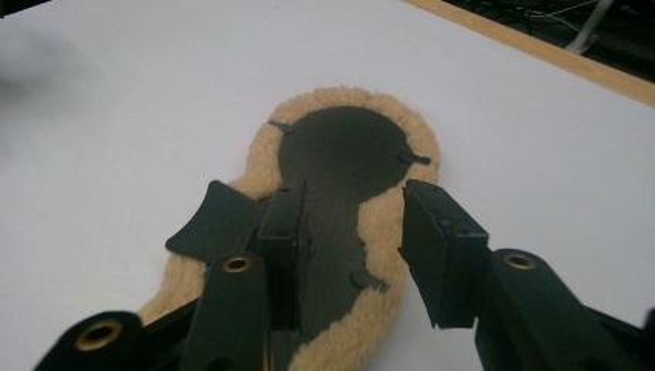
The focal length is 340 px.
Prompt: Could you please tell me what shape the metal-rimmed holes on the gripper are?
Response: Round

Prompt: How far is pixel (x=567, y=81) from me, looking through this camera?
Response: approximately 0.325 m

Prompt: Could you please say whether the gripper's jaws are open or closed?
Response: Open

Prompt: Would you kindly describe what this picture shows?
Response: A black two-jaw gripper is held over a fuzzy tan item with a dark, smooth central piece, resting on a white surface.

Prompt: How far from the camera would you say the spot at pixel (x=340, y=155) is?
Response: approximately 0.232 m

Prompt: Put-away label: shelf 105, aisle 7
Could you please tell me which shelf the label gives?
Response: Shelf 105

